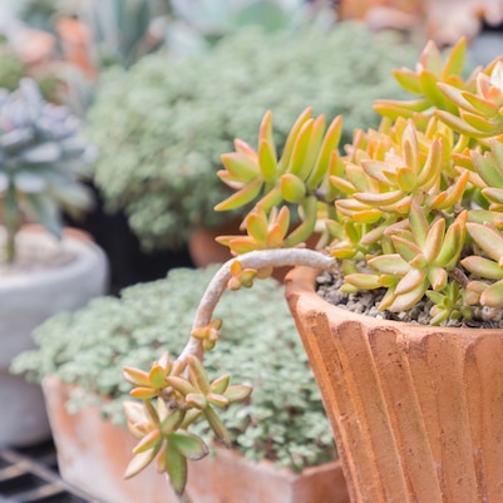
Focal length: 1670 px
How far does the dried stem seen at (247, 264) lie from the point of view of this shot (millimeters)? 625 millimeters
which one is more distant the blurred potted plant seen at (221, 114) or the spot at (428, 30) the spot at (428, 30)
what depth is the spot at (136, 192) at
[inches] 37 inches
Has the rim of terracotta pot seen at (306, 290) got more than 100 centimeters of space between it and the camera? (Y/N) N
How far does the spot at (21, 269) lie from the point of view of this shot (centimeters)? 85 centimeters
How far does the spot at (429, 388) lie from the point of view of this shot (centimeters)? 59 centimeters
